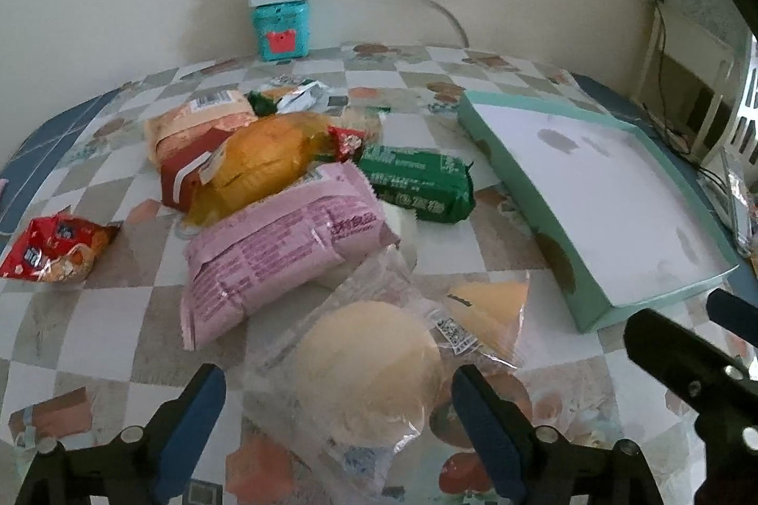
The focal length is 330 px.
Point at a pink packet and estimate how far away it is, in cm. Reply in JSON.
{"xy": [288, 238], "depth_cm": 12.6}
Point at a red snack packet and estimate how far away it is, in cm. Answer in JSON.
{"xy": [59, 248], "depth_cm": 14.3}
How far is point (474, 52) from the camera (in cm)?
40.0
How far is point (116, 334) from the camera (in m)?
0.16
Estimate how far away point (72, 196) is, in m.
0.24
